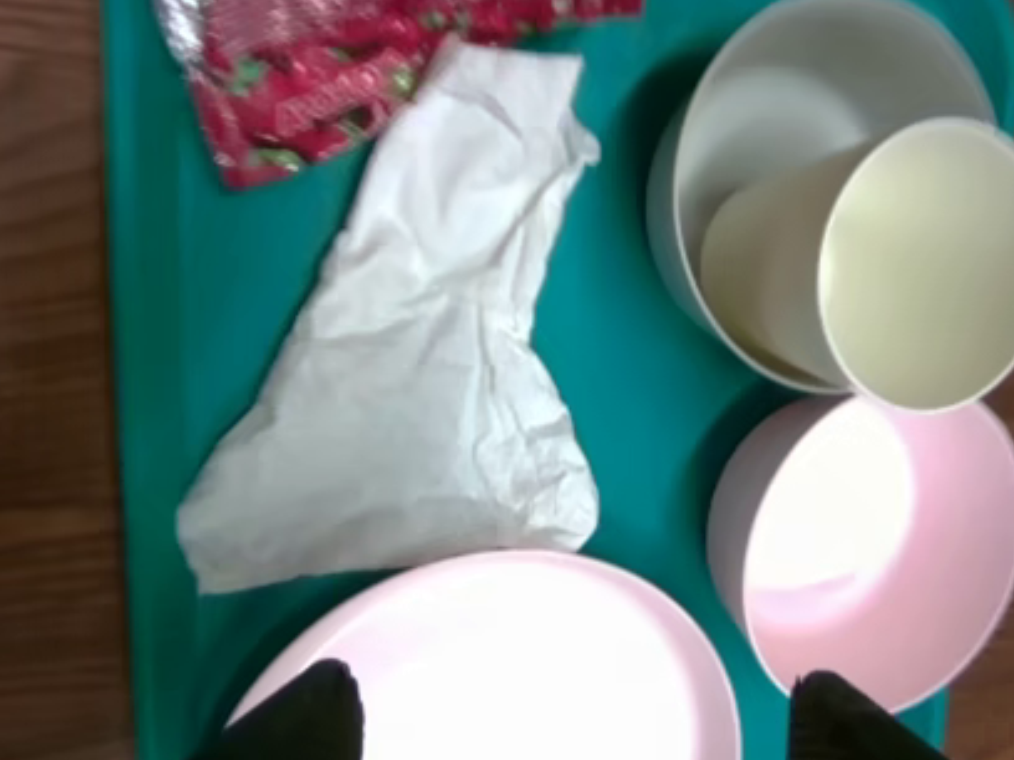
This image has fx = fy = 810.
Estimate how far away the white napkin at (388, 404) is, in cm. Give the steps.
Actual span ≈ 13.4 cm
Opposite edges: (387, 568), (390, 129)
Apparent span = √((390 − 387)² + (568 − 129)²) = 439 px
Distance from the camera = focal length × actual span / apparent span = 810 × 13.4 / 439 = 24.7 cm
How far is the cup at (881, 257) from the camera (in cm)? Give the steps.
Actual span ≈ 7.4 cm
Opposite edges: (842, 153), (938, 409)
Apparent span = √((938 − 842)² + (409 − 153)²) = 273 px
Distance from the camera = focal length × actual span / apparent span = 810 × 7.4 / 273 = 22.0 cm
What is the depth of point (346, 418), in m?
0.239
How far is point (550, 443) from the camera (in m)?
0.259
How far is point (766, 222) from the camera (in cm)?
23.0
